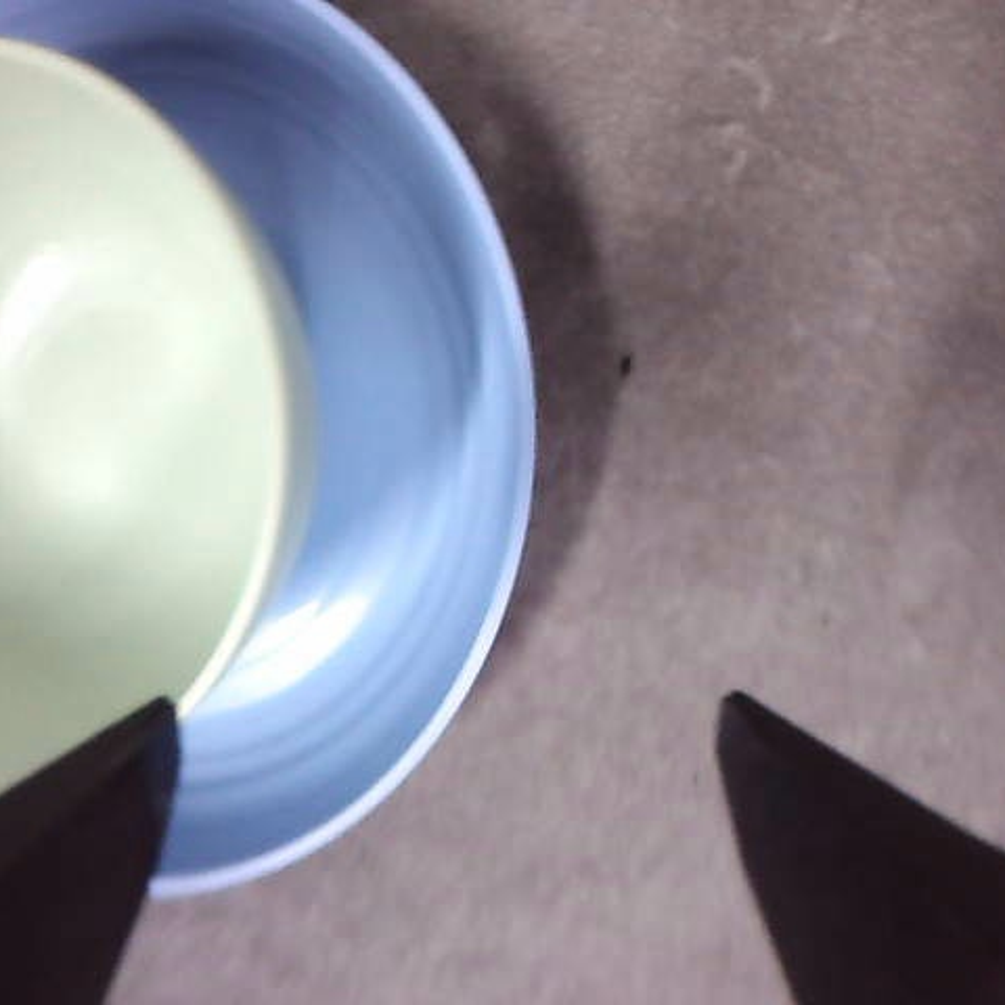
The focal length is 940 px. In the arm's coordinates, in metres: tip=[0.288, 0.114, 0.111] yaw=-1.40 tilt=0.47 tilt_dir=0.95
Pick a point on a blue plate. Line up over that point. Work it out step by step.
Blue plate: at (338, 155)
Spot straight below the gripper: (578, 625)
Error right in the picture ≈ -0.050 m
Error up in the picture ≈ 0.099 m
Picture right, in the arm's axes = (cos(yaw), sin(yaw)) = (cos(-1.40), sin(-1.40)) = (0.170, -0.985)
Picture up, in the arm's axes = (-sin(yaw), cos(yaw)) = (0.985, 0.170)
Move = error right · picture right + error up · picture up = -0.050 · (0.170, -0.985) + 0.099 · (0.985, 0.170) = (0.089, 0.066) m
Target = tip + move = (0.288, 0.114) + (0.089, 0.066) = (0.377, 0.180) m
Length of the move = √(0.089² + 0.066²) = 0.111 m
Lined up before moving (within 0.02 m)? 0.111 ≥ 0.02, so no
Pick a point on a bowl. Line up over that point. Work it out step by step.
Bowl: at (40, 396)
Spot straight below the gripper: (578, 625)
Error right in the picture ≈ -0.126 m
Error up in the picture ≈ 0.049 m
Picture right, in the arm's axes = (cos(yaw), sin(yaw)) = (cos(-1.40), sin(-1.40)) = (0.170, -0.985)
Picture up, in the arm's axes = (-sin(yaw), cos(yaw)) = (0.985, 0.170)
Move = error right · picture right + error up · picture up = -0.126 · (0.170, -0.985) + 0.049 · (0.985, 0.170) = (0.027, 0.132) m
Target = tip + move = (0.288, 0.114) + (0.027, 0.132) = (0.315, 0.246) m
Length of the move = √(0.027² + 0.132²) = 0.135 m
Lined up before moving (within 0.02 m)? 0.135 ≥ 0.02, so no
